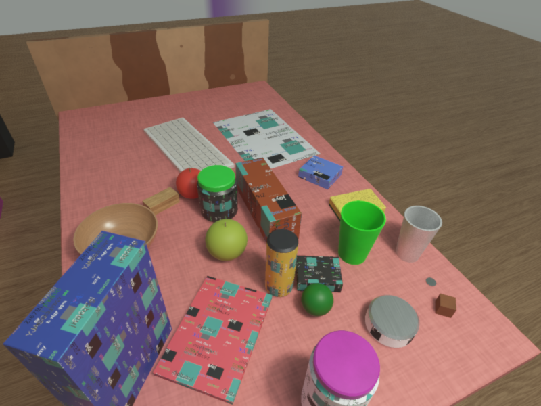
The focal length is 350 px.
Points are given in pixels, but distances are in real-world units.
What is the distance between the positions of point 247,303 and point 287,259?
122 mm

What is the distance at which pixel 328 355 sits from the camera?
1.424ft

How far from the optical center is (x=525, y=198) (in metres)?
2.07

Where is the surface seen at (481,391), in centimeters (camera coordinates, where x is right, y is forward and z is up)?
(75.0, 126.2, -67.1)

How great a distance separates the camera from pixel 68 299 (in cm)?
38.6

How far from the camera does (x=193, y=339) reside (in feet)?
1.90

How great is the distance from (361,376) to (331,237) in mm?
379

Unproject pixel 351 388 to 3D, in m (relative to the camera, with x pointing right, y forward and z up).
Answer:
(0.093, 0.407, -0.212)

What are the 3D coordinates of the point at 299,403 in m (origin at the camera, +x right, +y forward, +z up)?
(0.043, 0.523, -0.296)

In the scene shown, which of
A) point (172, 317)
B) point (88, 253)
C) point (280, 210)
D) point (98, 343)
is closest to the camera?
point (98, 343)

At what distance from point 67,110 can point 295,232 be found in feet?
2.93

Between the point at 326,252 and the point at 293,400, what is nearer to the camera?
the point at 293,400

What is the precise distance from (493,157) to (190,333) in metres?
2.48

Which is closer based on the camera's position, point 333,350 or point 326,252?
point 333,350

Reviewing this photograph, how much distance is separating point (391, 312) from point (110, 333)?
0.44 m

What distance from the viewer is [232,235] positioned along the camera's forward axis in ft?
2.20

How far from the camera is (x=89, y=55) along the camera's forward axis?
1081 millimetres

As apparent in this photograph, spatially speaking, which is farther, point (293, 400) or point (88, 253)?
point (293, 400)

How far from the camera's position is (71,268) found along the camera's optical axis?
416 millimetres

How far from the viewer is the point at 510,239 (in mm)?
1820

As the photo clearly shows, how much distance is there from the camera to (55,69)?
1.07 metres

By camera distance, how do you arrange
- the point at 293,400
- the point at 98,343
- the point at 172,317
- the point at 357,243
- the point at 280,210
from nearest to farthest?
1. the point at 98,343
2. the point at 293,400
3. the point at 172,317
4. the point at 357,243
5. the point at 280,210

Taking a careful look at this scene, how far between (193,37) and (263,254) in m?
0.82
